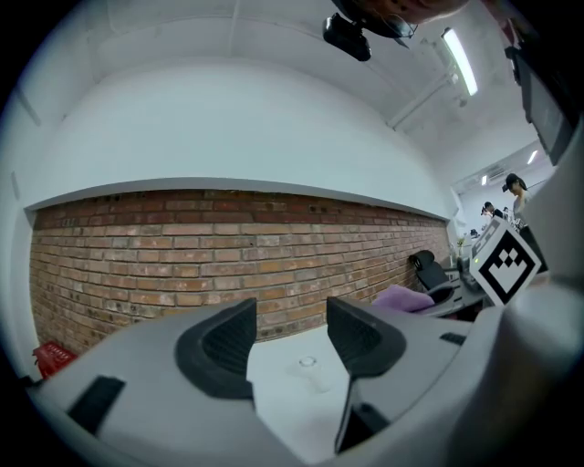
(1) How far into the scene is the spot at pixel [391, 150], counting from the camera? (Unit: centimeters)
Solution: 117.0
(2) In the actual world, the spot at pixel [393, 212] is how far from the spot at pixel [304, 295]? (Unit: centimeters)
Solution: 107.9
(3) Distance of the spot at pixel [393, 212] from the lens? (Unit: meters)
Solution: 1.065
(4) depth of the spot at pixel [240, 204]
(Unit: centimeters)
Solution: 61.1
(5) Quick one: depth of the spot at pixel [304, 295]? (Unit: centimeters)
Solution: 61.1
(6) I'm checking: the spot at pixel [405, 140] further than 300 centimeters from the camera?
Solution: No
